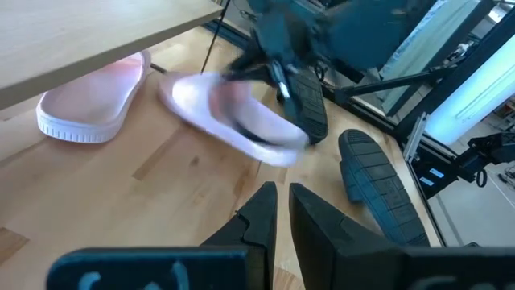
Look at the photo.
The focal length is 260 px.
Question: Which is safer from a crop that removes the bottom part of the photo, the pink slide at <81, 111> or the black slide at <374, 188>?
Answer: The pink slide

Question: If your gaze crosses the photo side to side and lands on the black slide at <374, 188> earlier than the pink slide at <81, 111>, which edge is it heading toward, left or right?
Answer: Left

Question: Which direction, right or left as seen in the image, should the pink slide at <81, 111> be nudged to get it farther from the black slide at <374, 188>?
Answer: Left

